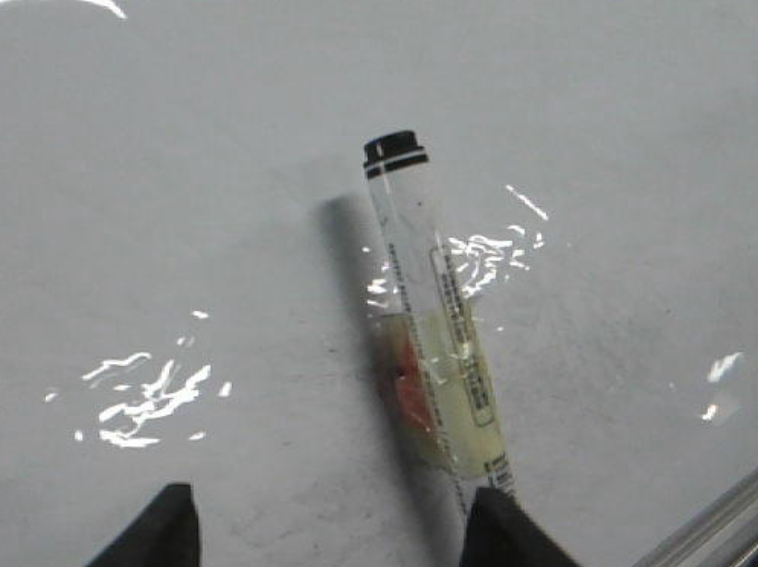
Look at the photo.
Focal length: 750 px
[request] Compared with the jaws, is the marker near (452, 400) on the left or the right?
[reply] Right
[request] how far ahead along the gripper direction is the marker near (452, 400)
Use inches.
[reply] 2.6 in
